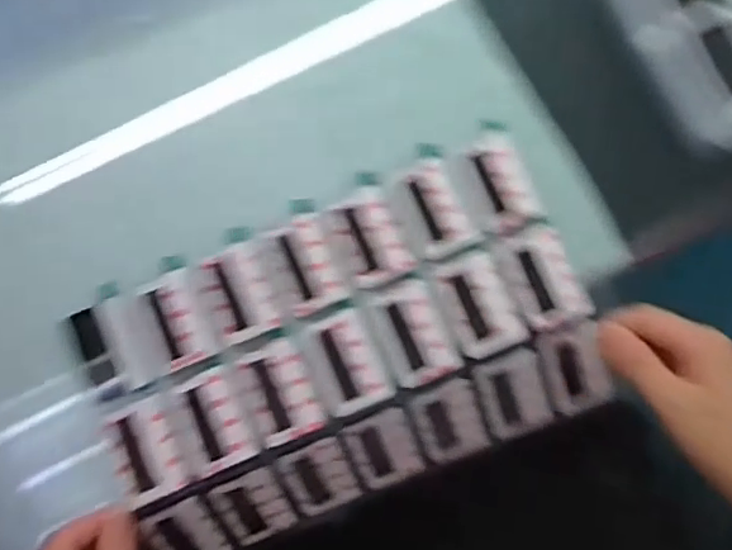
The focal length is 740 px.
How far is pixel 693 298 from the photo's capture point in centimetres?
77.1

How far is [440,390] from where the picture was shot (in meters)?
0.416

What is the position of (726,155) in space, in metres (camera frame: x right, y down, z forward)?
(0.207, -0.069, 0.425)

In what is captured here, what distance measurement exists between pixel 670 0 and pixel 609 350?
0.660ft

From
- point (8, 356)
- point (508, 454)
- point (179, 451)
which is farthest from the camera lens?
point (508, 454)

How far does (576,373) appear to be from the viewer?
1.418 ft

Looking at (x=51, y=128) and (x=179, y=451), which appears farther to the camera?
(x=51, y=128)

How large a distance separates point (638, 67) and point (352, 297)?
8.29 inches

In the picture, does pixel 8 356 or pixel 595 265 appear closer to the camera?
pixel 595 265

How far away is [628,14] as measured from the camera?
422 mm

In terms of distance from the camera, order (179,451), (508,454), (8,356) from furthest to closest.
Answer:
(508,454)
(8,356)
(179,451)

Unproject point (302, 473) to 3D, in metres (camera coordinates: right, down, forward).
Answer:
(-0.037, 0.114, 0.423)

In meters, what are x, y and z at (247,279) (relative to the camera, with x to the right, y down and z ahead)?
(-0.068, 0.003, 0.422)

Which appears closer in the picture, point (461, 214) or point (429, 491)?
point (461, 214)

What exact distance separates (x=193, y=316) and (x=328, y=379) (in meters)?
0.085

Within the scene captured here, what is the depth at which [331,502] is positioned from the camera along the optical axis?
44.2cm

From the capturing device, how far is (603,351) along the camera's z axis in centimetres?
42.8

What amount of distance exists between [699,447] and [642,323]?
0.074m

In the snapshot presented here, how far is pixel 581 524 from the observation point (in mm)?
624

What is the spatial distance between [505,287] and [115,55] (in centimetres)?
38.7

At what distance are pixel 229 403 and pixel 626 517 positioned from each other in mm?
381

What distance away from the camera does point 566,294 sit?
1.369 ft

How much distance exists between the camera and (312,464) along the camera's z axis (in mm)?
421
